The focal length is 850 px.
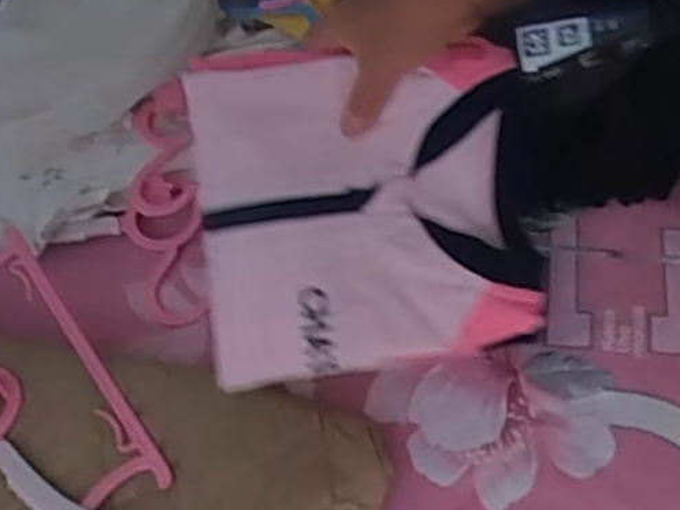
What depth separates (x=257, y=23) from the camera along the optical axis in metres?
0.638

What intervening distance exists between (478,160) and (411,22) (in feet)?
0.295

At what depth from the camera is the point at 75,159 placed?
63.4 centimetres

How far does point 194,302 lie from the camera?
1.913ft

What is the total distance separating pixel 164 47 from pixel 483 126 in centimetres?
25.9

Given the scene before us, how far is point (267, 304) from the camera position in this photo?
470mm

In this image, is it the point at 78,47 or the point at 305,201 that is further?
the point at 78,47

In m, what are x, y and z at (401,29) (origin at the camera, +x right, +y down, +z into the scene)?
(0.032, -0.119, 0.441)

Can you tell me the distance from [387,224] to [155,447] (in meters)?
0.177

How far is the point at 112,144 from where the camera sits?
2.079 ft

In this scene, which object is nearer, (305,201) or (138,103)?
(305,201)

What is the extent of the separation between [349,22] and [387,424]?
23.6cm

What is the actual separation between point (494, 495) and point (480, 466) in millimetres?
18

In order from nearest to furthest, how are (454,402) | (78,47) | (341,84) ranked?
(341,84)
(454,402)
(78,47)

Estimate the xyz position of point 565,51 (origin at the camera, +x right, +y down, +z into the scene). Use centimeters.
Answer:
(10.9, -9.8, 39.7)

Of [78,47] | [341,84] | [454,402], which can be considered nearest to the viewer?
[341,84]

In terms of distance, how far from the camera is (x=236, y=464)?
47.9 centimetres

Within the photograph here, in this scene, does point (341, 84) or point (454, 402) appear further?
point (454, 402)

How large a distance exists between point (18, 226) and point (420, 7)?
0.341 metres

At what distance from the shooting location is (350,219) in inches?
18.81

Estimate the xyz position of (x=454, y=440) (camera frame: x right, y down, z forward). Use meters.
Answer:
(0.068, 0.109, 0.507)

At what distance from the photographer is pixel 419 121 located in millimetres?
480

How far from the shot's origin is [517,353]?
524mm
